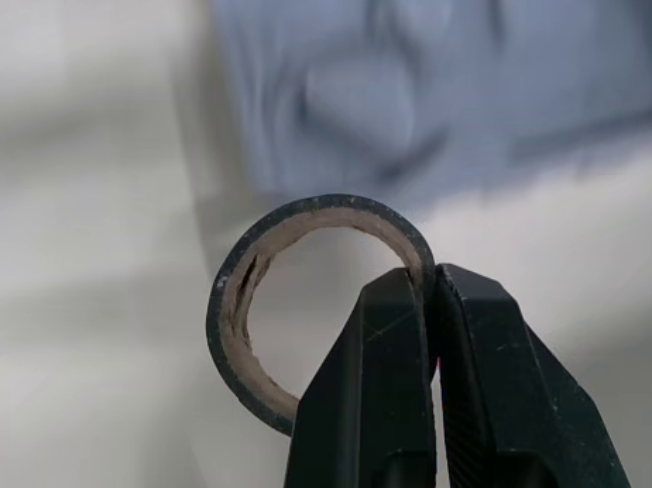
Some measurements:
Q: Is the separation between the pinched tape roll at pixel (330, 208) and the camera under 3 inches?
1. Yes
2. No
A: 2
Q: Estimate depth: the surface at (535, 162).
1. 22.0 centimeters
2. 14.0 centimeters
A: 2
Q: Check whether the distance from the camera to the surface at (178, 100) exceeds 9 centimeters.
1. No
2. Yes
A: 2
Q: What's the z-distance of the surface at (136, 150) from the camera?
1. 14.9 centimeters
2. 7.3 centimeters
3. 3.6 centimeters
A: 1
